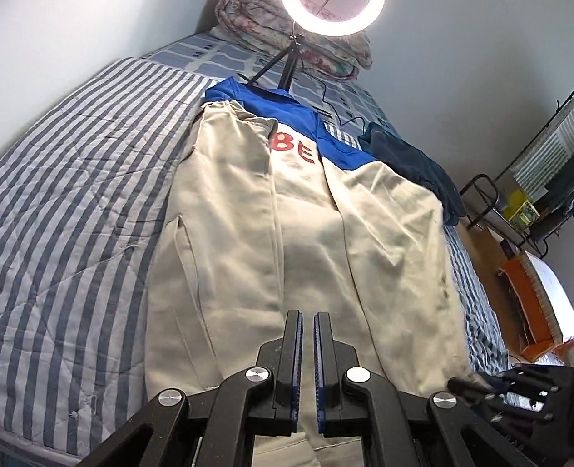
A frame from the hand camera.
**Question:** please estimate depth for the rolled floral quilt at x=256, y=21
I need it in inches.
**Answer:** 38.4 in

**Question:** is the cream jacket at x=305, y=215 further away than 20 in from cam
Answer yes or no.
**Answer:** No

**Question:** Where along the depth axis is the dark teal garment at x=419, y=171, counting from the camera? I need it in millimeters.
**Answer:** 625 mm

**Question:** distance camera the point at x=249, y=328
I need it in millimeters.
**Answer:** 245 mm

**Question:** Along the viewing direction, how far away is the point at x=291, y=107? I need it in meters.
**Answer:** 0.604 m

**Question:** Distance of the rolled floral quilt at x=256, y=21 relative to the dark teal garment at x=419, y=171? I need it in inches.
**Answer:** 38.5 in

